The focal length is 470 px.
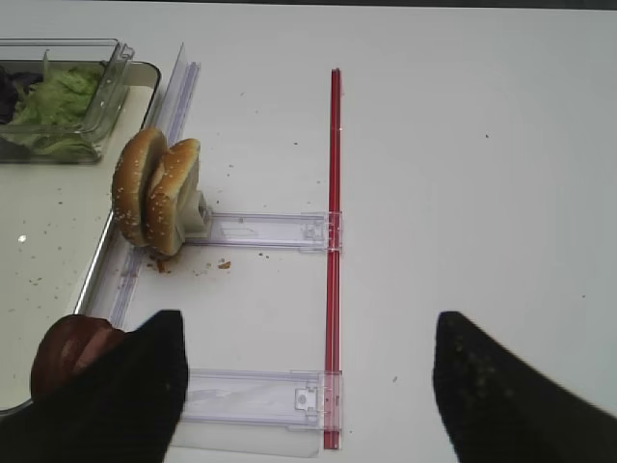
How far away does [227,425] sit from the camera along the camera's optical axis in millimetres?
311

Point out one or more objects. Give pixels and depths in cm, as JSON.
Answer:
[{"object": "sesame-seeded bun", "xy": [159, 193], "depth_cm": 31.9}]

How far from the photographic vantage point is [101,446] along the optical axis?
7.6 cm

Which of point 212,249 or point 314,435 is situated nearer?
point 314,435

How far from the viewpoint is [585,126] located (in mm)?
472

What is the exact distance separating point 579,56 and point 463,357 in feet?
1.833

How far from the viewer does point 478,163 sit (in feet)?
1.459

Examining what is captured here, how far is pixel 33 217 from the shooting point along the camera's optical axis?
403 mm

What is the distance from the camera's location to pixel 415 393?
1.056ft

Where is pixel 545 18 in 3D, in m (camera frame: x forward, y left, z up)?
(0.581, -0.286, 0.242)

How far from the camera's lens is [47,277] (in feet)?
1.211

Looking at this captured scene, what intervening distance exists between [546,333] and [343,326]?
0.147 meters

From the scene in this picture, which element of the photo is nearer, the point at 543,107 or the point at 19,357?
the point at 19,357

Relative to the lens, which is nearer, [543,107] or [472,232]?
[472,232]

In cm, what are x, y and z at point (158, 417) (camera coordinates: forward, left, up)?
(10.1, 3.2, -4.3)

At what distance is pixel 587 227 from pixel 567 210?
2.1 centimetres

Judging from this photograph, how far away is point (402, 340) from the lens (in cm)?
34.3

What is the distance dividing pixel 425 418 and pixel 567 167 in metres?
0.273
